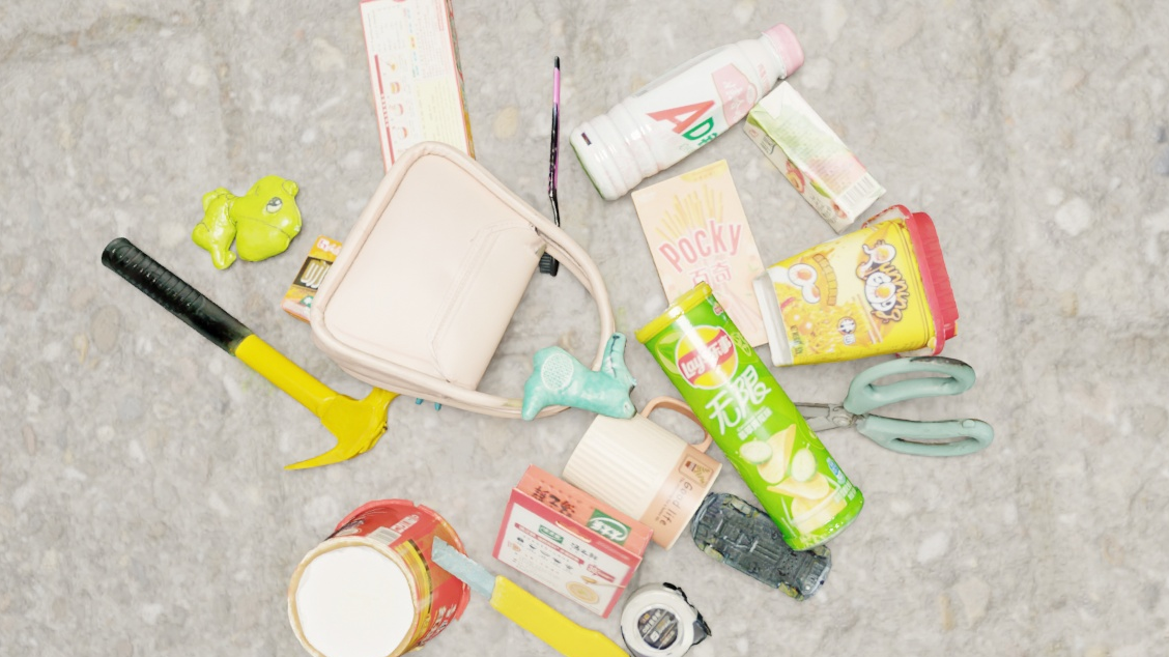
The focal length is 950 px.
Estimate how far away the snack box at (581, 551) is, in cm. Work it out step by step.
Edges: (506, 505), (633, 575)
Physical size ≈ 11.7 cm
Size in the image = √((633 − 506)² + (575 − 505)²) = 145 px
Distance = focal length × physical size ÷ size in the image = 950 × 11.7 ÷ 145 = 76.7 cm
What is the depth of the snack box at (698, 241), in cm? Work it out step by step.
Edges: (692, 170), (755, 346)
Physical size ≈ 15.7 cm
Size in the image = √((755 − 692)² + (346 − 170)²) = 187 px
Distance = focal length × physical size ÷ size in the image = 950 × 15.7 ÷ 187 = 79.8 cm
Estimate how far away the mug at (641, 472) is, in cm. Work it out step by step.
Edges: (593, 418), (705, 496)
Physical size ≈ 11.3 cm
Size in the image = √((705 − 593)² + (496 − 418)²) = 136 px
Distance = focal length × physical size ÷ size in the image = 950 × 11.3 ÷ 136 = 78.9 cm
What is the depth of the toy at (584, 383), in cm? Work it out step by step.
Edges: (525, 383), (636, 383)
Physical size ≈ 8.7 cm
Size in the image = 636 − 525 = 111 px
Distance = focal length × physical size ÷ size in the image = 950 × 8.7 ÷ 111 = 74.5 cm
